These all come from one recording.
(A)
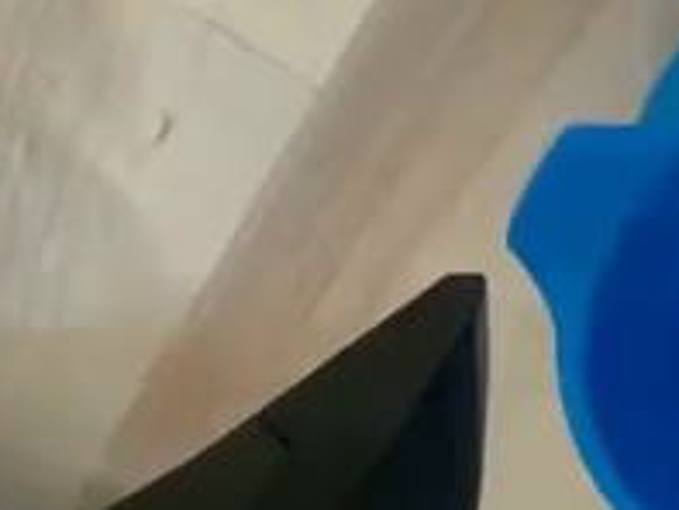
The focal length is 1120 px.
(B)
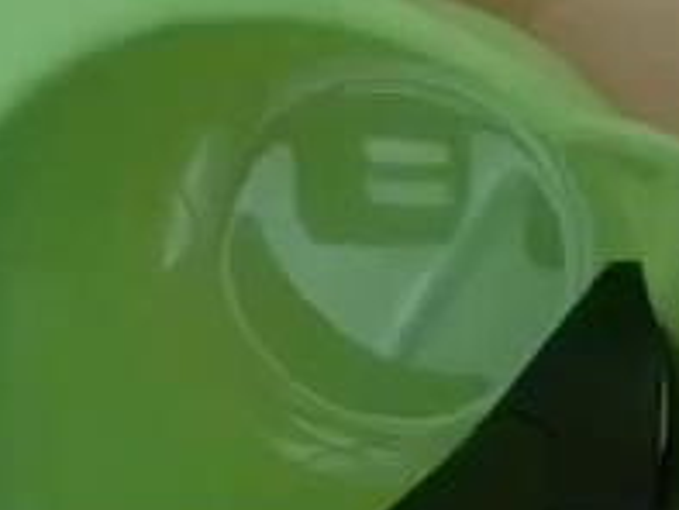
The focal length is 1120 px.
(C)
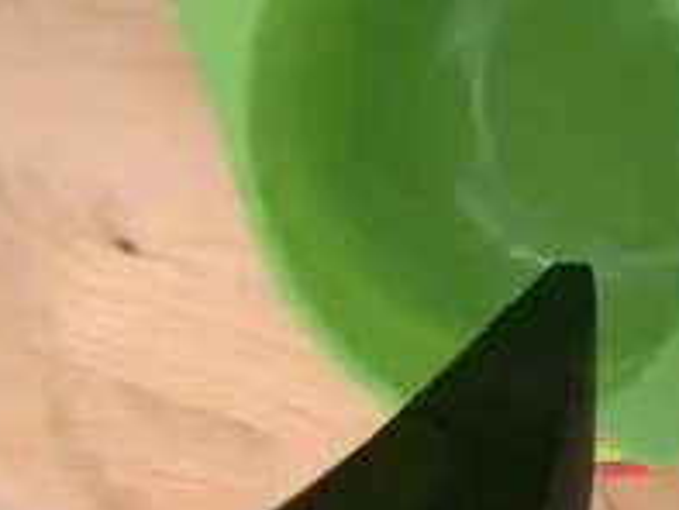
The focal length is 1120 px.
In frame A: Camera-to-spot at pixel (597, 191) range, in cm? 10.1
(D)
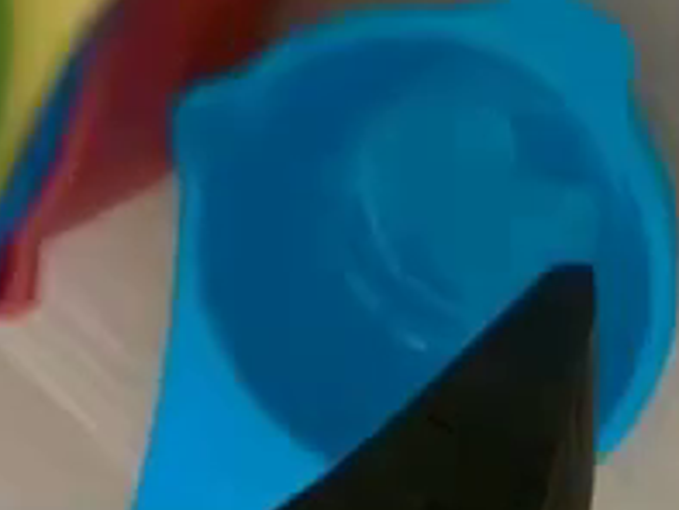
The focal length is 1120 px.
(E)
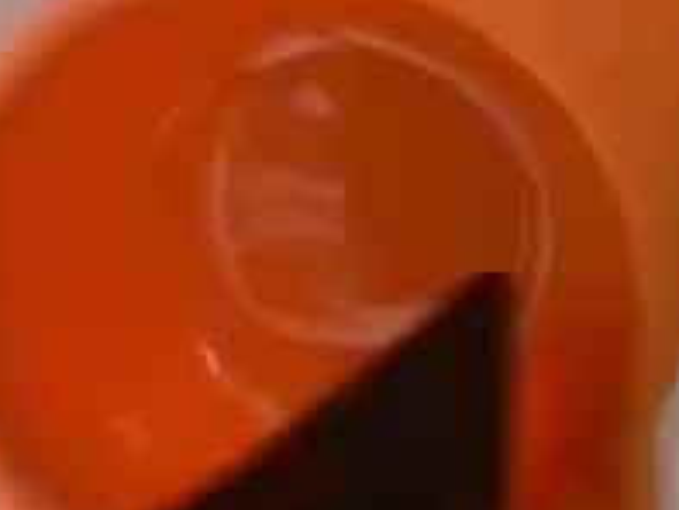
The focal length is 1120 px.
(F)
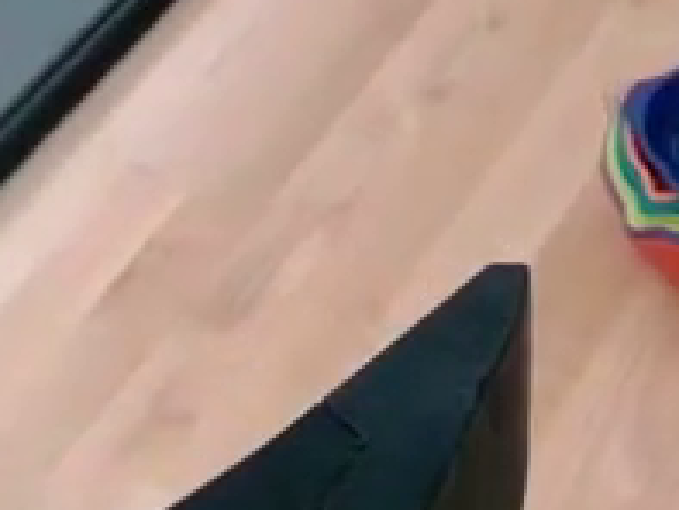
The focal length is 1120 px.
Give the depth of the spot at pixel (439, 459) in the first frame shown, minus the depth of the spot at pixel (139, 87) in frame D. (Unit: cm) -5.8
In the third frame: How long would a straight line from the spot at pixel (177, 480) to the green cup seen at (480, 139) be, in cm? 14.5
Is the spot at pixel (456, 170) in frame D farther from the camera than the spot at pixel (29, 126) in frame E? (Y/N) Y
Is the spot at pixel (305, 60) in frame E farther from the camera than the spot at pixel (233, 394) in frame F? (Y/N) N
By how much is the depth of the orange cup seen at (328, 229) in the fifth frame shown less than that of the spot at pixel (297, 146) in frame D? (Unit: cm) 4.9
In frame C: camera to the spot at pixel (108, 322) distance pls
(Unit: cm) 27.8
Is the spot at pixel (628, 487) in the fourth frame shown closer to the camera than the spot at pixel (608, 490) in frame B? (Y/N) N
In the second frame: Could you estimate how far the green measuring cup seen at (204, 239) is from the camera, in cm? 12.6
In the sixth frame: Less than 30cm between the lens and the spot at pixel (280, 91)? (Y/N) N
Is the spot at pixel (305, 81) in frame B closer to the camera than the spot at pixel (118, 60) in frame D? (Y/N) Y
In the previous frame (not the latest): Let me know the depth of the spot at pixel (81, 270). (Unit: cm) 10.9
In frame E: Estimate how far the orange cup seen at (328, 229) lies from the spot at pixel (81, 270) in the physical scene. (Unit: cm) 2.2
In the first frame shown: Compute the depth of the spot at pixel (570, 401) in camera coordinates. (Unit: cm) 11.1
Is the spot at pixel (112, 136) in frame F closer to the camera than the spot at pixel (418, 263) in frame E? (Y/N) N
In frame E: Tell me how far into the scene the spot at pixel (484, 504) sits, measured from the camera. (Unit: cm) 7.9
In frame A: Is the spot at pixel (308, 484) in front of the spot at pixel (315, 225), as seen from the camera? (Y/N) Y
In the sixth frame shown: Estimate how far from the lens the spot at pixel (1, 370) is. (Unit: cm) 57.6
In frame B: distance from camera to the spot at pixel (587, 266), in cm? 11.4
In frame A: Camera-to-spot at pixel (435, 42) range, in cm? 15.1
